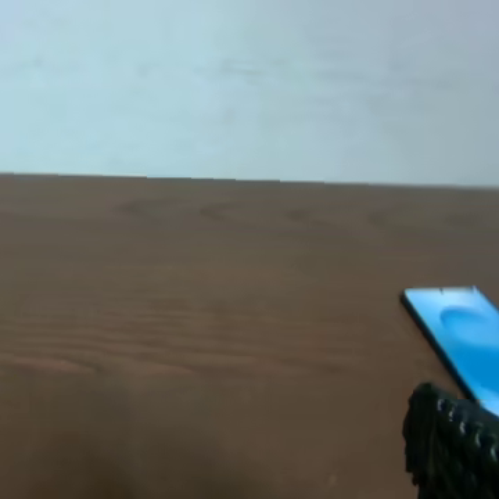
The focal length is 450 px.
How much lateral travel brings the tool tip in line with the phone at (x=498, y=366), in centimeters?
Right 21.4 cm.

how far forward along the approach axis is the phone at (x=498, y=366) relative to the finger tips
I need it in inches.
About 6.9 in.

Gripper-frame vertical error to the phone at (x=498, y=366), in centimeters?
Down 14.0 cm.

